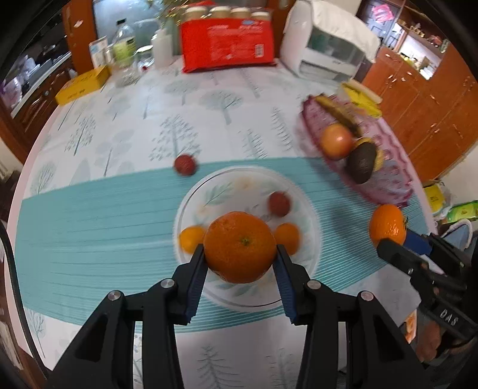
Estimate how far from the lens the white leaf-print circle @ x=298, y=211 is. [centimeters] 25.8
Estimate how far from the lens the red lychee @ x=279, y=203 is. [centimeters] 23.3
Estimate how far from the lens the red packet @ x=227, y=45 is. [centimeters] 35.2
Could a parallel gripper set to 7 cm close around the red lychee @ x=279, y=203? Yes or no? yes
